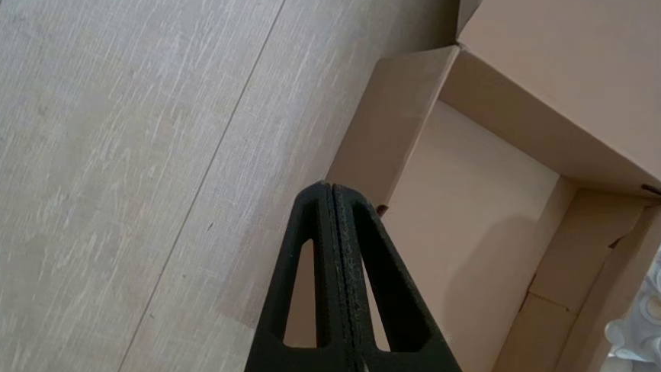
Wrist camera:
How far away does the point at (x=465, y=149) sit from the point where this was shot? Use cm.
58.9 cm.
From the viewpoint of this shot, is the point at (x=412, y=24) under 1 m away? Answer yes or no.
Yes.
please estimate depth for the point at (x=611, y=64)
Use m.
0.538 m.
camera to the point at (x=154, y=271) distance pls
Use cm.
46.5 cm.
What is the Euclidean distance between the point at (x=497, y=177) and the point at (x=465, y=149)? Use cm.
6.1 cm.
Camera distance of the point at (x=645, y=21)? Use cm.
59.5 cm.
